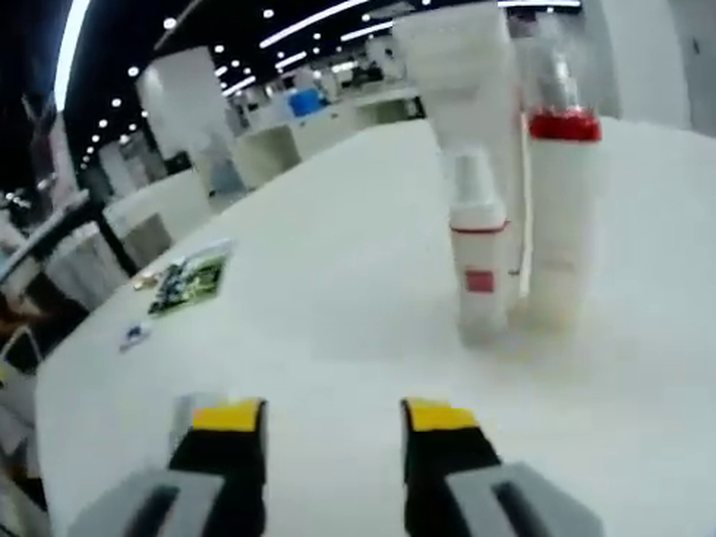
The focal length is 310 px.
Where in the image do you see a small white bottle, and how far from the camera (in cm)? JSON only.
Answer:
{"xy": [480, 261], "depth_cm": 14.0}

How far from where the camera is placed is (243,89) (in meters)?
4.491

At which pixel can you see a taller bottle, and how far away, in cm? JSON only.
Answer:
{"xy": [561, 195], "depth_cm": 11.5}

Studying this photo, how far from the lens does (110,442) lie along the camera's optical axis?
0.160 metres

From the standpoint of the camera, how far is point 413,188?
411mm

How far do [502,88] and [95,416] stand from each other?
397 mm

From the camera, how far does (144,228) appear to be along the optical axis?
5.149 feet

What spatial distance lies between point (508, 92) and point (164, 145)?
16.863 feet

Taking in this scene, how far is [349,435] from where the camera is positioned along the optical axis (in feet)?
0.487

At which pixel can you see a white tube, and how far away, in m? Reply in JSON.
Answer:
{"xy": [459, 63], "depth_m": 0.116}

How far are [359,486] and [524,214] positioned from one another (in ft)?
0.535

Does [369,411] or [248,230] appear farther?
[248,230]

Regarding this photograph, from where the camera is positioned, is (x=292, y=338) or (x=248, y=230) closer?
(x=292, y=338)

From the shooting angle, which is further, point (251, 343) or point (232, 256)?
point (232, 256)

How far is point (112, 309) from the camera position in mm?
367

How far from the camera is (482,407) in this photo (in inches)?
5.55

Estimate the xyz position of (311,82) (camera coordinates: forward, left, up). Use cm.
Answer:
(414.2, 68.5, 292.4)

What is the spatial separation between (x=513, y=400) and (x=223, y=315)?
0.837 ft

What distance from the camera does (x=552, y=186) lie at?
0.115 metres

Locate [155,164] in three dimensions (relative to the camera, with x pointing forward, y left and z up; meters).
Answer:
(4.329, 3.529, 1.850)
